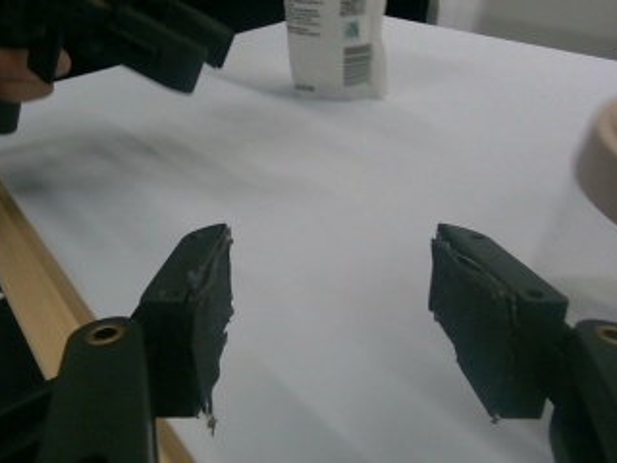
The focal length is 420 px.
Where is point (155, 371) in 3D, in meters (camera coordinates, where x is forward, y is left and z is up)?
(0.071, 0.026, -0.024)

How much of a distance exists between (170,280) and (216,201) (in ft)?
0.59

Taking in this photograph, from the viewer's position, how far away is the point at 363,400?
6.20 inches

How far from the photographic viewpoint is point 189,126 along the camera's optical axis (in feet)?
1.07

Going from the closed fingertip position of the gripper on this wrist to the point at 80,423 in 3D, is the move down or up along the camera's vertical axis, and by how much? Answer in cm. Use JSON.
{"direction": "down", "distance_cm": 1.7}

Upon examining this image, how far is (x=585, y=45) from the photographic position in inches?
56.67

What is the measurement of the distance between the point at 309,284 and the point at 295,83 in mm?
221

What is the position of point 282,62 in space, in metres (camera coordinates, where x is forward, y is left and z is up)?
(0.421, 0.026, 0.170)

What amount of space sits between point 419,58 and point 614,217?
14.17 inches

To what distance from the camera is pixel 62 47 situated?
214 mm

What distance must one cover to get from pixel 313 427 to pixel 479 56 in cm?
41.1

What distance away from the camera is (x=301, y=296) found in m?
0.20

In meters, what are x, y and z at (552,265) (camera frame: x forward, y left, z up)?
(0.209, -0.120, -0.017)

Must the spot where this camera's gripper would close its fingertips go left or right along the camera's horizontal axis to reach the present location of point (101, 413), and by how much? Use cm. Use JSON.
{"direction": "left", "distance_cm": 3.2}

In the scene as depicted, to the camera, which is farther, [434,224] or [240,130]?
[240,130]

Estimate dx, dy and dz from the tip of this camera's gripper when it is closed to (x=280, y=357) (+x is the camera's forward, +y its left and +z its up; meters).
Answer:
(0.058, 0.017, -0.045)

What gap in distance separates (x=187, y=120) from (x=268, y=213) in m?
0.14

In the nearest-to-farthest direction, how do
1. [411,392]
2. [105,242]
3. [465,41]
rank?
[411,392], [105,242], [465,41]

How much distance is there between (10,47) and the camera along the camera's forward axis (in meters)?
0.21

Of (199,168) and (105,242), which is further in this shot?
(199,168)

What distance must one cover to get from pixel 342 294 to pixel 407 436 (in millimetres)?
68

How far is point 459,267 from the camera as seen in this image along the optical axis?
0.09m

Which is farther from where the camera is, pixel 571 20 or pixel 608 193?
pixel 571 20

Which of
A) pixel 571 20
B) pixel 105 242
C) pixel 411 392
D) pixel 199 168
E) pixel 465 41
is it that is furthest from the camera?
pixel 571 20

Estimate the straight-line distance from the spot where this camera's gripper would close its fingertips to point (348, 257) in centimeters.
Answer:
10.3

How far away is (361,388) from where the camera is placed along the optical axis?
16.1cm

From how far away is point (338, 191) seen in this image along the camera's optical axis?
25.8 cm
